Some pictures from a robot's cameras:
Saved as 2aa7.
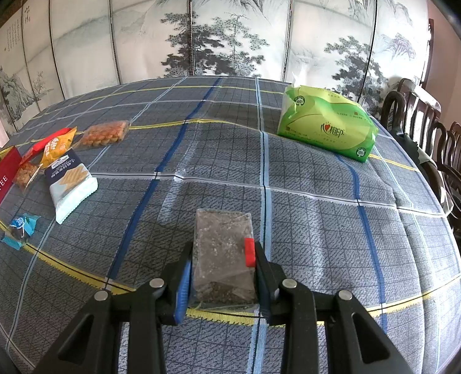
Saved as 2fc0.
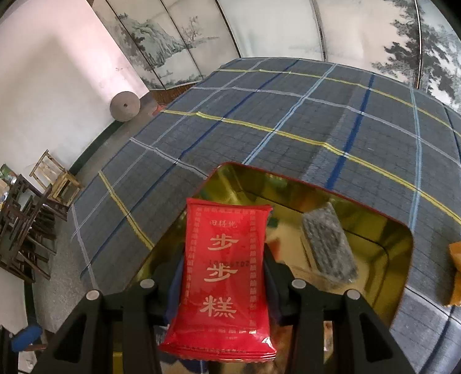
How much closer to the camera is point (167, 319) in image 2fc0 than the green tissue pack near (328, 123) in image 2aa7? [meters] 0.140
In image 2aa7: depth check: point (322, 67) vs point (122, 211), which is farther point (322, 67)
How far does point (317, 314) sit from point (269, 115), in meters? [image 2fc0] 0.278
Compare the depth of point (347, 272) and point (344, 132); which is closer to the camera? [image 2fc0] point (347, 272)
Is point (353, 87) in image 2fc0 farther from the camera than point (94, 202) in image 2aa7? yes
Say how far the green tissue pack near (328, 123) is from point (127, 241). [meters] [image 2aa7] 0.242
